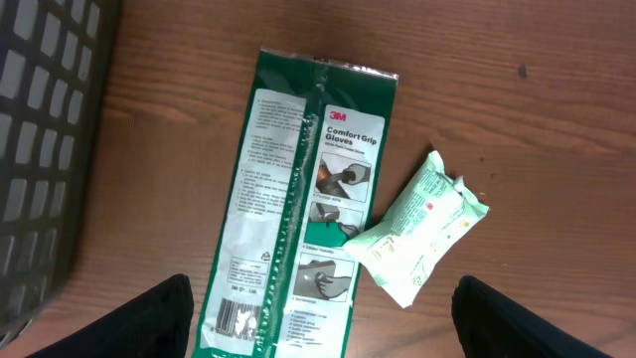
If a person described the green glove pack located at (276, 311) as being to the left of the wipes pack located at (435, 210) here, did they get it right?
Yes.
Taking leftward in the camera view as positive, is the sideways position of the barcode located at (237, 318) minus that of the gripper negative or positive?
Positive.
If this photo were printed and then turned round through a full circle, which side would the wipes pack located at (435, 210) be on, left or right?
Right.
